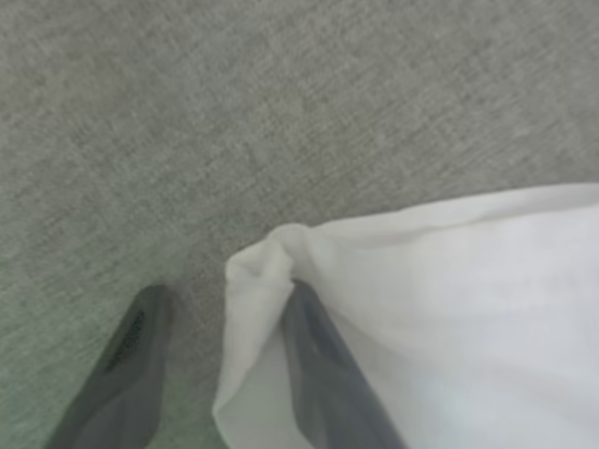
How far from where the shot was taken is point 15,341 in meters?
0.09

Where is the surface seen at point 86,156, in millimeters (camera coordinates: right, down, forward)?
(-41, -14, 94)

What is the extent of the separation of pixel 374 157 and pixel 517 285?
1.49 inches

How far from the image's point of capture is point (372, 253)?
0.10m

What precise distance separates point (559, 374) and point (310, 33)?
8.4 centimetres

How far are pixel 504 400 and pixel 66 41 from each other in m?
0.11

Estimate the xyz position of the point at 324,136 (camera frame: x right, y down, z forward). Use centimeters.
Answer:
(0.5, -1.7, 9.9)

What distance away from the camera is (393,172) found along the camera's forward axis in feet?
0.33

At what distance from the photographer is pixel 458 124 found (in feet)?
0.34

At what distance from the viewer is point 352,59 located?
0.10 metres

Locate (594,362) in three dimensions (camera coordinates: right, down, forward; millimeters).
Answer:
(59, 28, 101)

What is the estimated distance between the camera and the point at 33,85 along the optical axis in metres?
0.09

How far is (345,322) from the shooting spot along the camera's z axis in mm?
98

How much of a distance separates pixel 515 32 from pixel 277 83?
49mm

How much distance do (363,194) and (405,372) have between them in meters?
0.04

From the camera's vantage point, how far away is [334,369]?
77 millimetres

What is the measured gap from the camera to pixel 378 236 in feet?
0.33

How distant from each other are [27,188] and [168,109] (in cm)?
3.2
